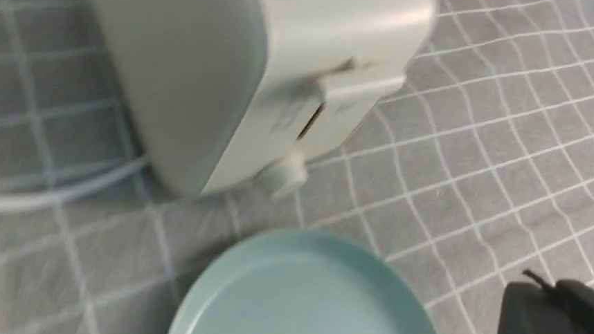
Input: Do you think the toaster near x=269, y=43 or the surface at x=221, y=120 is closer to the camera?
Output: toaster near x=269, y=43
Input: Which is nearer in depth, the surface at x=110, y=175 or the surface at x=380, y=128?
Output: surface at x=110, y=175
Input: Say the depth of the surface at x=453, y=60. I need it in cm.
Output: 61.2
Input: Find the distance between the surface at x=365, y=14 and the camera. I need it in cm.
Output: 27.5
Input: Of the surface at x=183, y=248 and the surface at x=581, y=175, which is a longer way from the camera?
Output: surface at x=581, y=175
